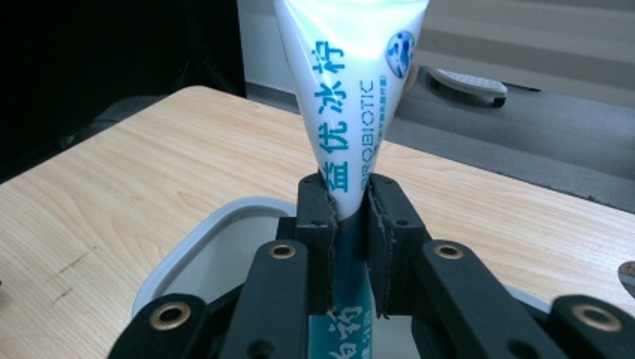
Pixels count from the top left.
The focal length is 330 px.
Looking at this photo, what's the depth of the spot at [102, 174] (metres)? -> 0.331 metres
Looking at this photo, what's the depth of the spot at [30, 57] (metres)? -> 1.047 metres
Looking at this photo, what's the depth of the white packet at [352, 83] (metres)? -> 0.081 metres
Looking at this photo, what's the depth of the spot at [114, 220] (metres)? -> 0.285 metres
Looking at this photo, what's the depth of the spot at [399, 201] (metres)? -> 0.087 metres
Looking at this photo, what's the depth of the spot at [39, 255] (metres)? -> 0.258 metres
